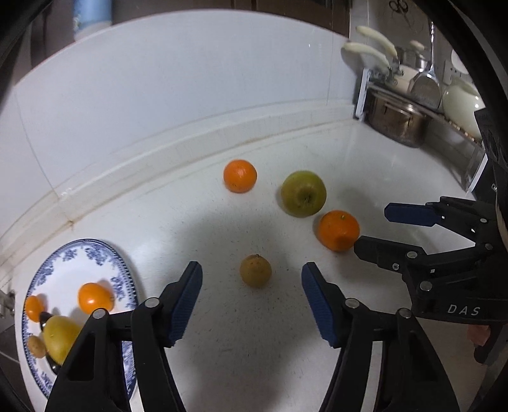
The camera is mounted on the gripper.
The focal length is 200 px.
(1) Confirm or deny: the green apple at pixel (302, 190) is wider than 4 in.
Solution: Nope.
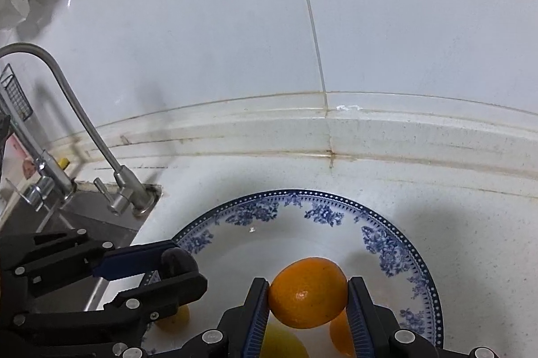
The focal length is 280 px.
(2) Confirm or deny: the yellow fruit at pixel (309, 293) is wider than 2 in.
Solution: Nope.
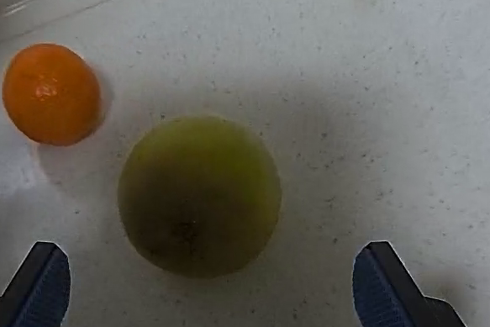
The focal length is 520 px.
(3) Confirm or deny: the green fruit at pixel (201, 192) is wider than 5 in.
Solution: Nope.
